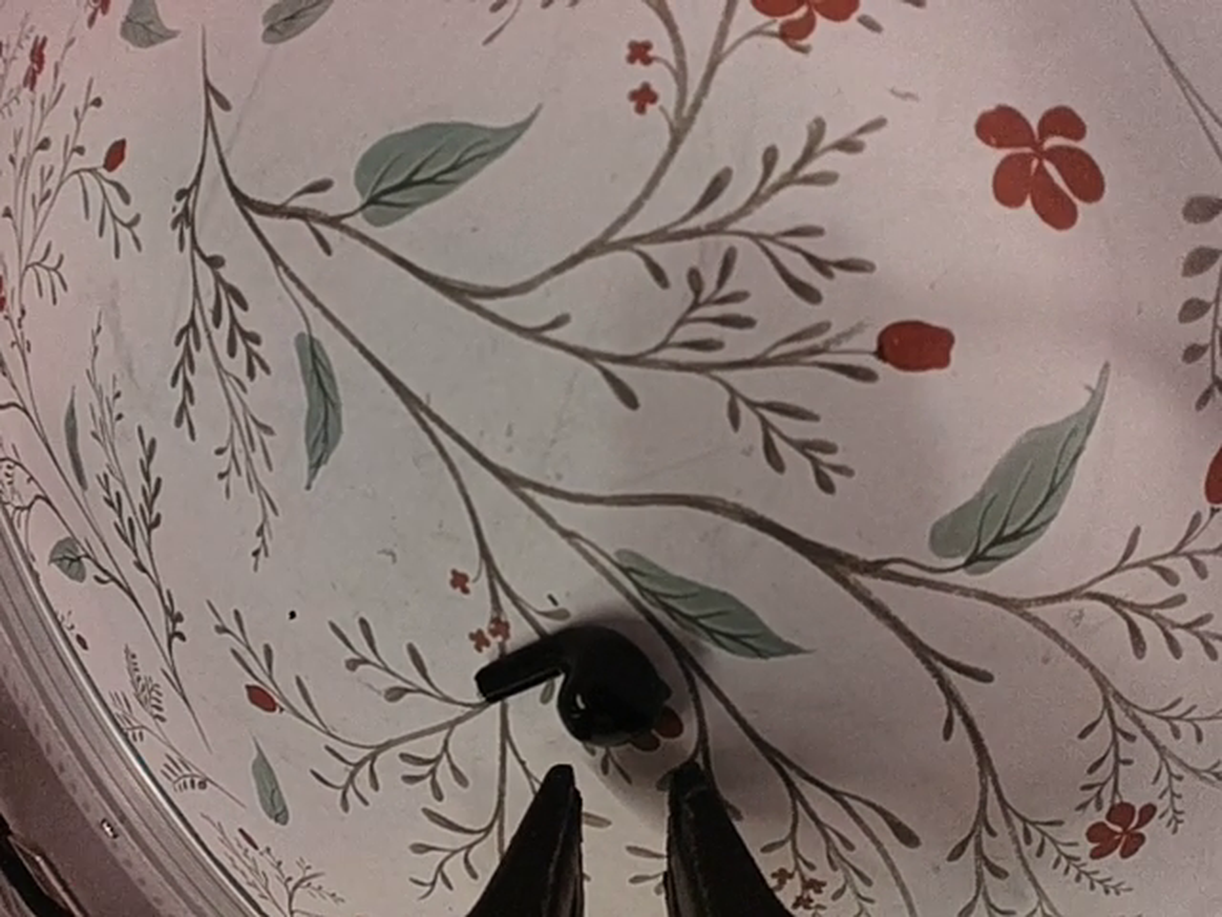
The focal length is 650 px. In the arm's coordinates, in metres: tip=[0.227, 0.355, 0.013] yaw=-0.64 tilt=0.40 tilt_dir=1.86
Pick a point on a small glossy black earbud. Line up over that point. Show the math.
Small glossy black earbud: at (613, 692)
Going straight down, the gripper lands at: (632, 768)
Offset right in the image ≈ -0.002 m
Offset up in the image ≈ 0.019 m
Image right, in the arm's axes = (cos(yaw), sin(yaw)) = (cos(-0.64), sin(-0.64)) = (0.802, -0.597)
Image up, in the arm's axes = (-sin(yaw), cos(yaw)) = (0.597, 0.802)
Move = offset right · image right + offset up · image up = -0.002 · (0.802, -0.597) + 0.019 · (0.597, 0.802) = (0.010, 0.016) m
Goal = tip + move = (0.227, 0.355) + (0.010, 0.016) = (0.237, 0.371) m
Length of the move = √(0.010² + 0.016²) = 0.019 m
Lined up before the move (within 0.02 m)? 0.019 < 0.02, so yes
